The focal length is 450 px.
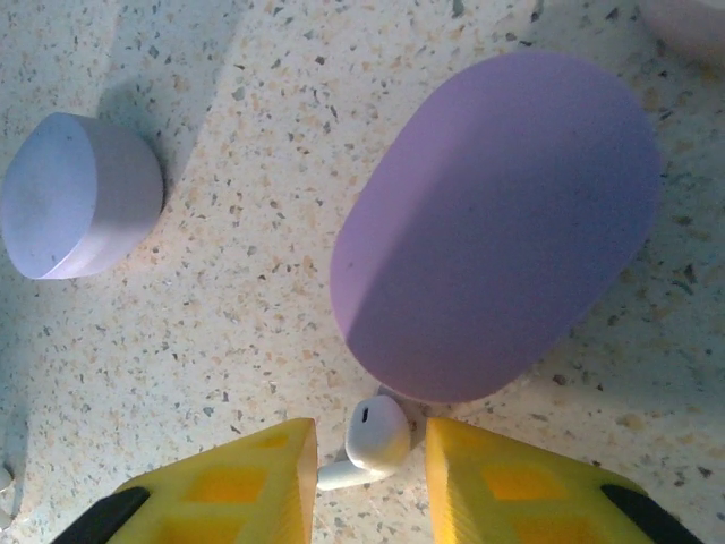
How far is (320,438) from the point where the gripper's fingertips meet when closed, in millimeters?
29

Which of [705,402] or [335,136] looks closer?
[705,402]

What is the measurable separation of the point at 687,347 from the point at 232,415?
0.115m

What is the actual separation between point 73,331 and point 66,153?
8.5 cm

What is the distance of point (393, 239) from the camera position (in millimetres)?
74

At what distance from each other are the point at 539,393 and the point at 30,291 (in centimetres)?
20.6

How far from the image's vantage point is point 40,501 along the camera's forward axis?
0.656ft

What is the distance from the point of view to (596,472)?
67mm

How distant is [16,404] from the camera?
20.4 cm

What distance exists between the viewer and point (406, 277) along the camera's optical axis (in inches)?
2.91

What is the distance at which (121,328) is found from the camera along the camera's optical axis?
0.158 meters

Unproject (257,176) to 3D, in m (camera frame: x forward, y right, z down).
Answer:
(0.121, -0.029, -0.027)

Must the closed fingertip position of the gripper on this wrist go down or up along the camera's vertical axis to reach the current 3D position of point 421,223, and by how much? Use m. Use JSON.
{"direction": "up", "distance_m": 0.043}

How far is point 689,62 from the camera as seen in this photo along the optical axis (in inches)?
2.88

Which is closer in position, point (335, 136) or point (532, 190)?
point (532, 190)

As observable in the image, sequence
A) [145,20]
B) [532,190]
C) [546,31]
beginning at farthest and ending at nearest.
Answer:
[145,20] > [546,31] > [532,190]

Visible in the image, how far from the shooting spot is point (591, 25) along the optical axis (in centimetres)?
7.9

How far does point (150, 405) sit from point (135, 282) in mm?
43

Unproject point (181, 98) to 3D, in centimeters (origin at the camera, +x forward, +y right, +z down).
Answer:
(13.3, -5.5, -5.4)

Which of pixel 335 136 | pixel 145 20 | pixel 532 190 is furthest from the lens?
pixel 145 20

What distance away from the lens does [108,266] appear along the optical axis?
0.148 meters

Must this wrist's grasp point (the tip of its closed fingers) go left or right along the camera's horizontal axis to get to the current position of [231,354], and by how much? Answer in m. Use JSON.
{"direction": "left", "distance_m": 0.041}

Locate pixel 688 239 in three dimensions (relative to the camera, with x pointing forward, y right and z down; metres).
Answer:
(0.075, 0.055, -0.006)

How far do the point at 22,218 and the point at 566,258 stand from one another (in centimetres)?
15.3

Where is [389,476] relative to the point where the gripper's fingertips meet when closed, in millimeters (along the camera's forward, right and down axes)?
(15, 5, 14)

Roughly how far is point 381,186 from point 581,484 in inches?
2.15

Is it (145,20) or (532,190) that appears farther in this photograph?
(145,20)
